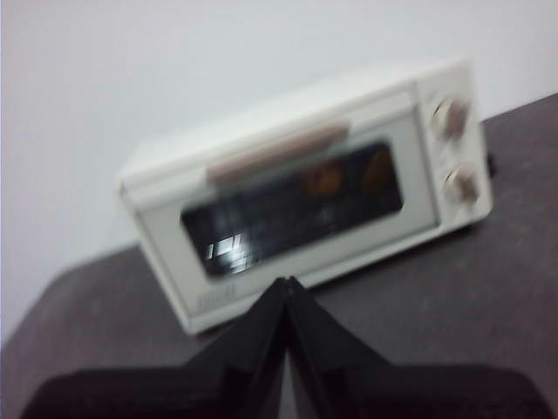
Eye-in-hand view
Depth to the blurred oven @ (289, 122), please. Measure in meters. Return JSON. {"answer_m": 0.361}
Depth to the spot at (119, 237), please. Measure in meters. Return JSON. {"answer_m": 0.789}
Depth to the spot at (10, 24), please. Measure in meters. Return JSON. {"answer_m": 0.640}
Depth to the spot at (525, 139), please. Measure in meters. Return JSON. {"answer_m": 0.672}
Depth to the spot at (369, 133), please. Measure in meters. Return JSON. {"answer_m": 0.385}
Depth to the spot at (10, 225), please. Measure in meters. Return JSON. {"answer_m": 0.737}
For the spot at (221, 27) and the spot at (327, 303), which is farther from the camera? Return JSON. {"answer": "spot at (221, 27)"}
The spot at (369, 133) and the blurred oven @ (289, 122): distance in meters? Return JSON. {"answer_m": 0.082}
